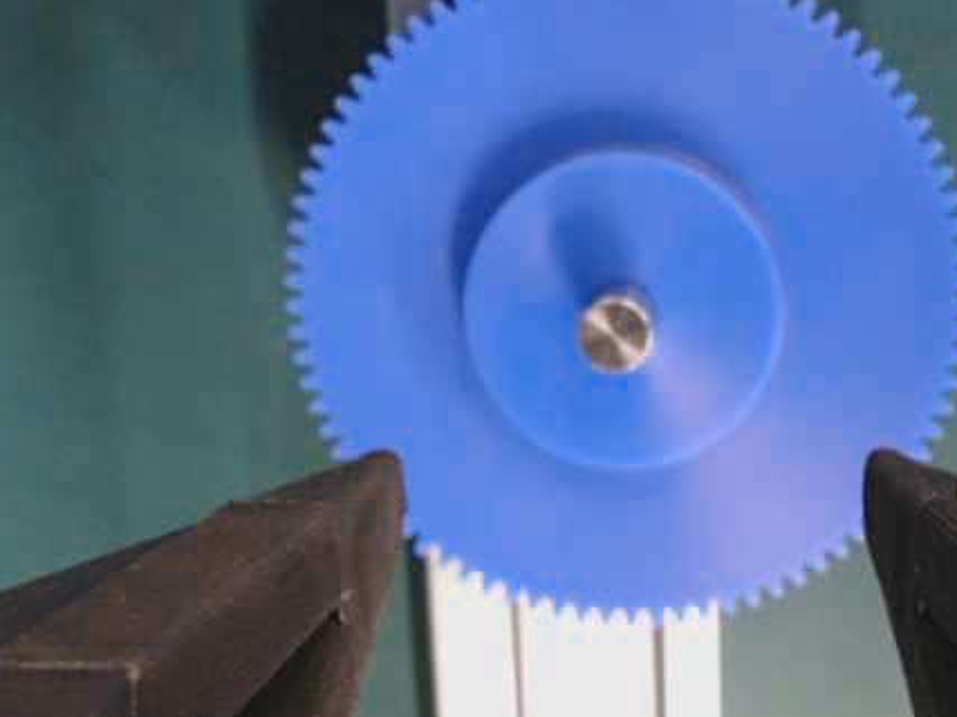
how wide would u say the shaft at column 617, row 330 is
1.2 centimeters.
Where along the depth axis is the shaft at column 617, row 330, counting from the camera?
23.1 centimeters.
